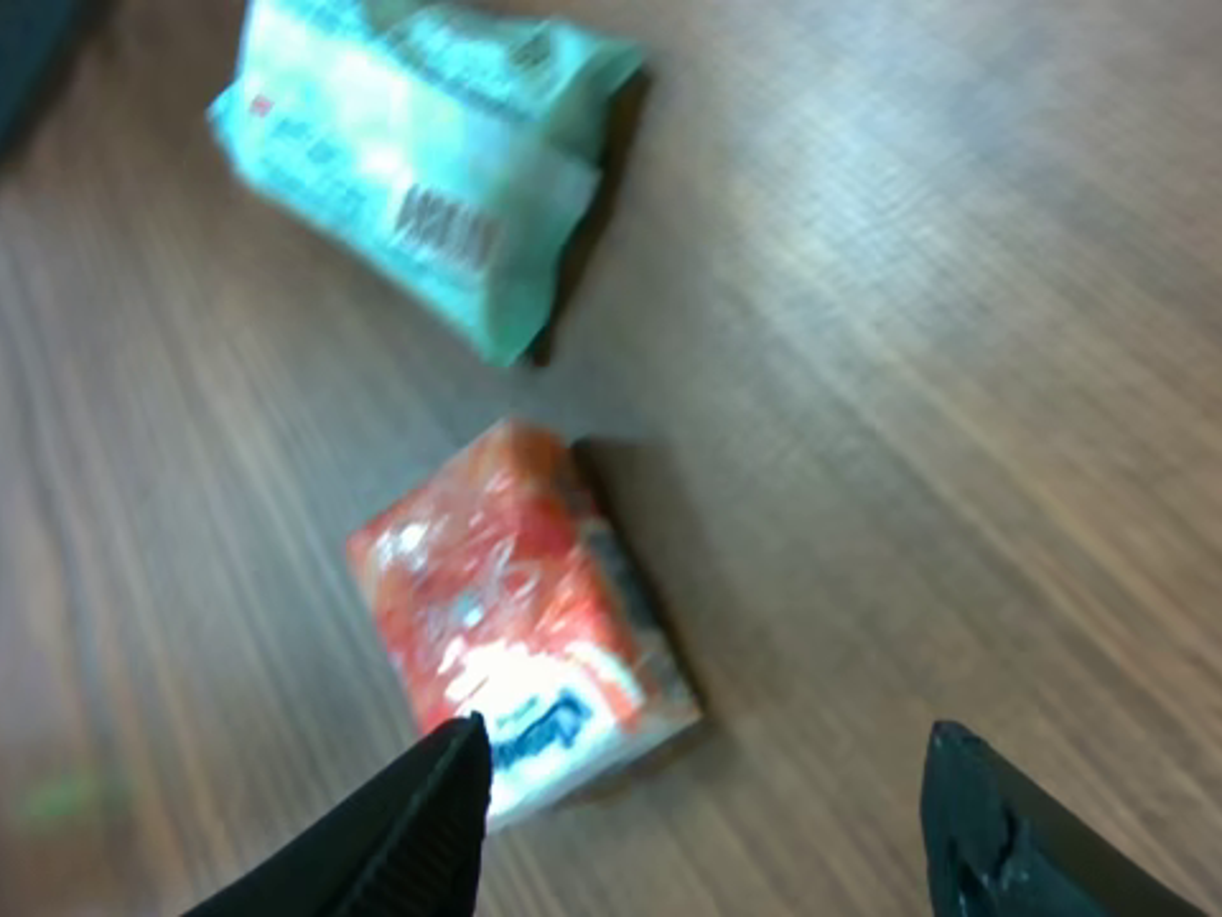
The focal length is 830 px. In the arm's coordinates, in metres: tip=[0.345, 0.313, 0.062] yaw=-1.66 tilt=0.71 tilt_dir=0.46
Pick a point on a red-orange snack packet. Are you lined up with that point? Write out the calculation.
Red-orange snack packet: at (523, 638)
Going straight down, the gripper lands at: (862, 692)
Gap right in the image ≈ -0.060 m
Gap up in the image ≈ 0.010 m
Image right, in the arm's axes = (cos(yaw), sin(yaw)) = (cos(-1.66), sin(-1.66)) = (-0.089, -0.996)
Image up, in the arm's axes = (-sin(yaw), cos(yaw)) = (0.996, -0.089)
Move = gap right × image right + gap up × image up = -0.060 × (-0.089, -0.996) + 0.010 × (0.996, -0.089) = (0.015, 0.059) m
Goal = tip + move = (0.345, 0.313) + (0.015, 0.059) = (0.360, 0.372) m
Distance to move = √(0.015² + 0.059²) = 0.061 m
Lined up (within 0.02 m)? 0.061 ≥ 0.02, so no
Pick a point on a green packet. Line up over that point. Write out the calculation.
Green packet: at (411, 113)
Going straight down, the gripper lands at: (862, 692)
Gap right in the image ≈ -0.095 m
Gap up in the image ≈ 0.129 m
Image right, in the arm's axes = (cos(yaw), sin(yaw)) = (cos(-1.66), sin(-1.66)) = (-0.089, -0.996)
Image up, in the arm's axes = (-sin(yaw), cos(yaw)) = (0.996, -0.089)
Move = gap right × image right + gap up × image up = -0.095 × (-0.089, -0.996) + 0.129 × (0.996, -0.089) = (0.137, 0.083) m
Goal = tip + move = (0.345, 0.313) + (0.137, 0.083) = (0.482, 0.396) m
Distance to move = √(0.137² + 0.083²) = 0.160 m
Lined up to begin with (within 0.02 m)? 0.160 ≥ 0.02, so no
